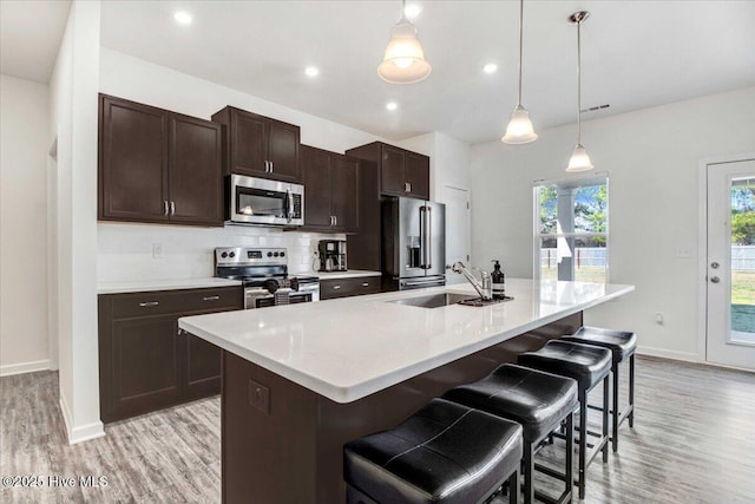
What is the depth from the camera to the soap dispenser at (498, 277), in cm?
220.8
